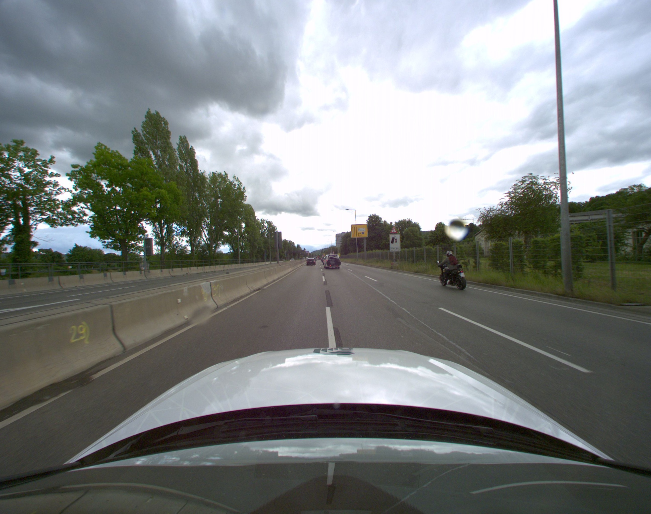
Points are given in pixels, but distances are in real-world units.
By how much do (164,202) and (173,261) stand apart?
18.1 meters

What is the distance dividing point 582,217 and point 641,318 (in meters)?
61.0

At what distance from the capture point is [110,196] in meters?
24.2

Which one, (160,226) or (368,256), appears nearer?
(160,226)

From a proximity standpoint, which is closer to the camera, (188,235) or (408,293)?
(408,293)

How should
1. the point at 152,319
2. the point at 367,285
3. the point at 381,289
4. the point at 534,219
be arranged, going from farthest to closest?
1. the point at 534,219
2. the point at 367,285
3. the point at 381,289
4. the point at 152,319

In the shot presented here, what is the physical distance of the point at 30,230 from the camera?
17.6m

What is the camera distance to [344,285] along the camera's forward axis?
12.8 m

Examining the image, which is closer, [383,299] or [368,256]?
[383,299]

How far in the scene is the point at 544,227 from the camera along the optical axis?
3326 centimetres

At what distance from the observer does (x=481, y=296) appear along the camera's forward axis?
8627mm

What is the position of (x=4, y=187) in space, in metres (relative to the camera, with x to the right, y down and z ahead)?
(-21.15, -4.35, 15.81)

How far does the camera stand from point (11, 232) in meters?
17.2

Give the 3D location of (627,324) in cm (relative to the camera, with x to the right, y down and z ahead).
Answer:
(611, 139, 501)

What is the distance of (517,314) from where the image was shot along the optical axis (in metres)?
6.04

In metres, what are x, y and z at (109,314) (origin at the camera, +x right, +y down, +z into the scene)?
(-3.64, 0.96, 4.02)

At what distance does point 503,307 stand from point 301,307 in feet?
19.1

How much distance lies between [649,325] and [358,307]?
6.09 m

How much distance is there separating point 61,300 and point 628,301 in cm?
1932

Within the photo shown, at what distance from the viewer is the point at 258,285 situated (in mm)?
12575

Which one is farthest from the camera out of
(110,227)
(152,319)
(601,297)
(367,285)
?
(110,227)

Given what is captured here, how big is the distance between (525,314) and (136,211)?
3046 cm

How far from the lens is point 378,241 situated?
72.7m
